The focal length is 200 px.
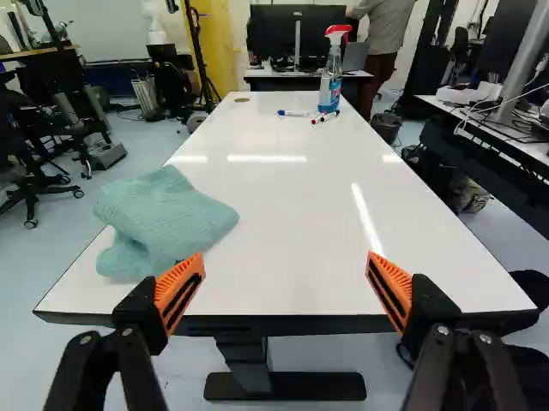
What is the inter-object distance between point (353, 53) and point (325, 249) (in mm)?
2486

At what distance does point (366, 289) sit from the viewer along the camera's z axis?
24.4 centimetres

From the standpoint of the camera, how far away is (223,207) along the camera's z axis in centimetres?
34.1

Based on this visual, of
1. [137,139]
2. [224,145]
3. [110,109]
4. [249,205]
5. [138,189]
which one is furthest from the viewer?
[110,109]

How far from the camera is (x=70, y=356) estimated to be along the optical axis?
9.1 centimetres

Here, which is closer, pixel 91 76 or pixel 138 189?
pixel 138 189

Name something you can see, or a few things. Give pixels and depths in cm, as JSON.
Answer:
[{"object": "bench", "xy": [343, 258], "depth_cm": 27.8}]

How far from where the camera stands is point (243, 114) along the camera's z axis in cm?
79.5

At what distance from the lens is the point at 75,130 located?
177.3 cm

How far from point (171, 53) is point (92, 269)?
334.2 cm

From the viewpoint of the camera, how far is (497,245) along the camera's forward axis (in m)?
1.29

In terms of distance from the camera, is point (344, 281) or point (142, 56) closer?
point (344, 281)

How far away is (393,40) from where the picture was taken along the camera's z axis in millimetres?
2179

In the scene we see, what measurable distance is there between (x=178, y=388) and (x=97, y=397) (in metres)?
0.93

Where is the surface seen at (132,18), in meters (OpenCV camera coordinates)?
(-2.513, -3.273, 3.264)

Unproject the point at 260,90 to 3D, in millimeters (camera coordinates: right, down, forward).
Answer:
(-190, -1041, 1711)

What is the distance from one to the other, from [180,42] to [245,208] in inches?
186.64

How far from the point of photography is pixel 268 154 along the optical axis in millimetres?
524
